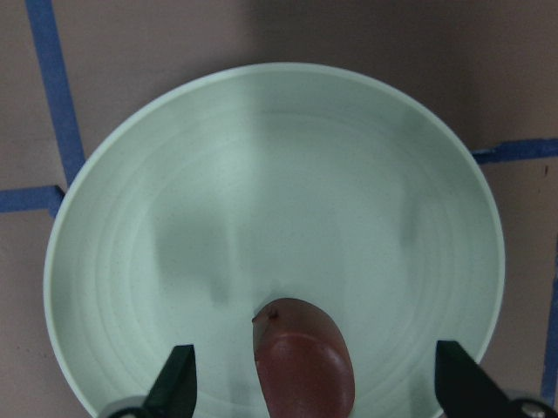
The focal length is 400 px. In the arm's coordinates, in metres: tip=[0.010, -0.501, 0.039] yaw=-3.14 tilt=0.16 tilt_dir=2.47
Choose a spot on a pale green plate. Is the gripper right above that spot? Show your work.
Pale green plate: at (268, 182)
Spot straight below the gripper: (310, 349)
Error right in the image ≈ -0.013 m
Error up in the image ≈ 0.065 m
Image right, in the arm's axes = (cos(yaw), sin(yaw)) = (cos(-3.14), sin(-3.14)) = (-1.000, -0.002)
Image up, in the arm's axes = (-sin(yaw), cos(yaw)) = (0.002, -1.000)
Move = error right × image right + error up × image up = -0.013 × (-1.000, -0.002) + 0.065 × (0.002, -1.000) = (0.013, -0.065) m
Goal = tip + move = (0.010, -0.501) + (0.013, -0.065) = (0.023, -0.566) m
Length of the move = √(0.013² + (-0.065)²) = 0.066 m
Lined up (within 0.02 m)? 0.066 ≥ 0.02, so no
